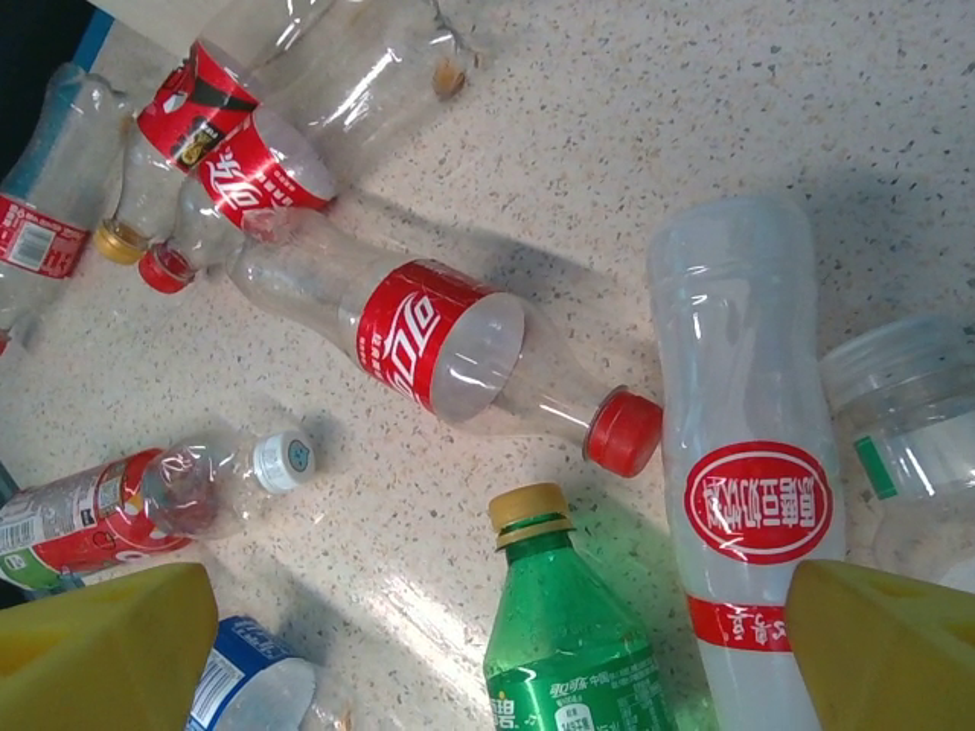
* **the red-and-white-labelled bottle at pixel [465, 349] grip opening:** 5.6 cm
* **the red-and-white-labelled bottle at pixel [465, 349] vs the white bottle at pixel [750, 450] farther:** the red-and-white-labelled bottle
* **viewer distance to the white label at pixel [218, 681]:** 26.0 cm
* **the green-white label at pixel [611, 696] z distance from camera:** 18.6 cm
